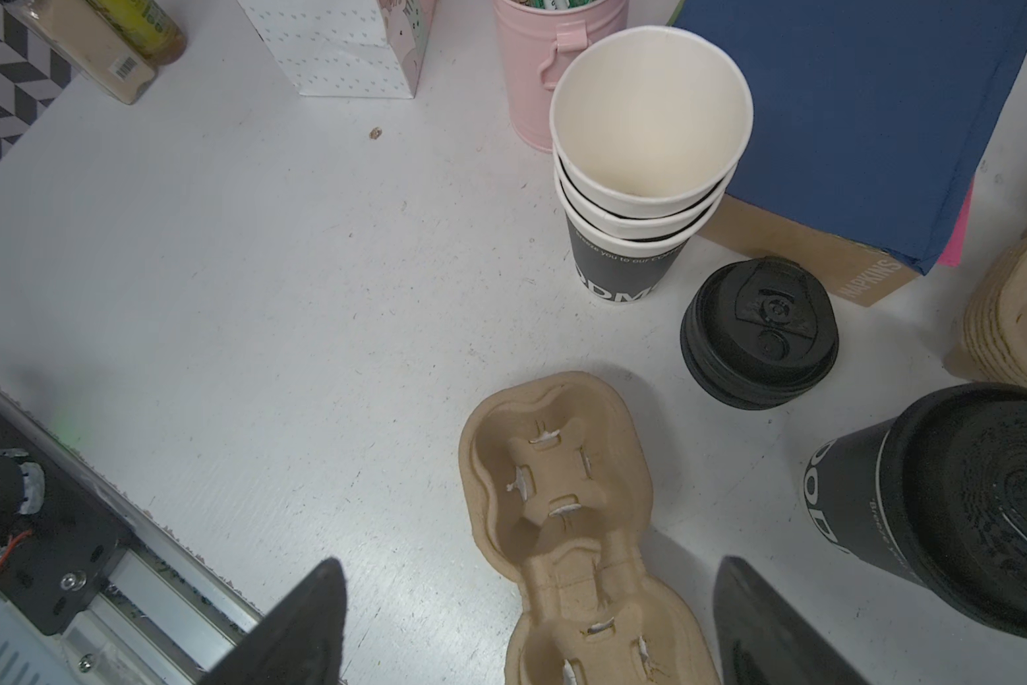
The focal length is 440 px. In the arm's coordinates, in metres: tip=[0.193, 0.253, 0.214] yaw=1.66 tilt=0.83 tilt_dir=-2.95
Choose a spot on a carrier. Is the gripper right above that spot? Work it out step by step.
Carrier: pixel (554, 516)
Going straight down, the gripper lands at: (540, 537)
Gap right in the image ≈ 0.008 m
Gap up in the image ≈ 0.010 m
Image right, in the arm's axes = (cos(yaw), sin(yaw)) = (cos(1.66), sin(1.66)) = (-0.089, 0.996)
Image up, in the arm's axes = (-sin(yaw), cos(yaw)) = (-0.996, -0.089)
Move = gap right · image right + gap up · image up = 0.008 · (-0.089, 0.996) + 0.010 · (-0.996, -0.089) = (-0.011, 0.007) m
New position = tip + move = (0.193, 0.253) + (-0.011, 0.007) = (0.182, 0.260) m
Length of the move = √((-0.011)² + 0.007²) = 0.013 m
Lined up (within 0.02 m)? 0.013 < 0.02, so yes
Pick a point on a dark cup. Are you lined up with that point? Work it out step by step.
Dark cup: pixel (973, 509)
Going straight down, the gripper lands at: (540, 537)
Gap right in the image ≈ 0.160 m
Gap up in the image ≈ 0.015 m
Image right, in the arm's axes = (cos(yaw), sin(yaw)) = (cos(1.66), sin(1.66)) = (-0.089, 0.996)
Image up, in the arm's axes = (-sin(yaw), cos(yaw)) = (-0.996, -0.089)
Move = gap right · image right + gap up · image up = 0.160 · (-0.089, 0.996) + 0.015 · (-0.996, -0.089) = (-0.029, 0.158) m
New position = tip + move = (0.193, 0.253) + (-0.029, 0.158) = (0.164, 0.411) m
Length of the move = √((-0.029)² + 0.158²) = 0.161 m
Lined up (within 0.02 m)? 0.161 ≥ 0.02, so no
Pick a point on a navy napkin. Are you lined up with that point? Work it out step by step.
Navy napkin: pixel (857, 78)
Going straight down, the gripper lands at: (540, 537)
Gap right in the image ≈ 0.211 m
Gap up in the image ≈ 0.259 m
Image right, in the arm's axes = (cos(yaw), sin(yaw)) = (cos(1.66), sin(1.66)) = (-0.089, 0.996)
Image up, in the arm's axes = (-sin(yaw), cos(yaw)) = (-0.996, -0.089)
Move = gap right · image right + gap up · image up = 0.211 · (-0.089, 0.996) + 0.259 · (-0.996, -0.089) = (-0.277, 0.187) m
New position = tip + move = (0.193, 0.253) + (-0.277, 0.187) = (-0.084, 0.440) m
Length of the move = √((-0.277)² + 0.187²) = 0.334 m
Lined up (within 0.02 m)? 0.334 ≥ 0.02, so no
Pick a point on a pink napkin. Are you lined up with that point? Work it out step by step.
Pink napkin: pixel (956, 235)
Going straight down, the gripper lands at: (540, 537)
Gap right in the image ≈ 0.254 m
Gap up in the image ≈ 0.161 m
Image right, in the arm's axes = (cos(yaw), sin(yaw)) = (cos(1.66), sin(1.66)) = (-0.089, 0.996)
Image up, in the arm's axes = (-sin(yaw), cos(yaw)) = (-0.996, -0.089)
Move = gap right · image right + gap up · image up = 0.254 · (-0.089, 0.996) + 0.161 · (-0.996, -0.089) = (-0.183, 0.239) m
New position = tip + move = (0.193, 0.253) + (-0.183, 0.239) = (0.010, 0.492) m
Length of the move = √((-0.183)² + 0.239²) = 0.301 m
Lined up (within 0.02 m)? 0.301 ≥ 0.02, so no
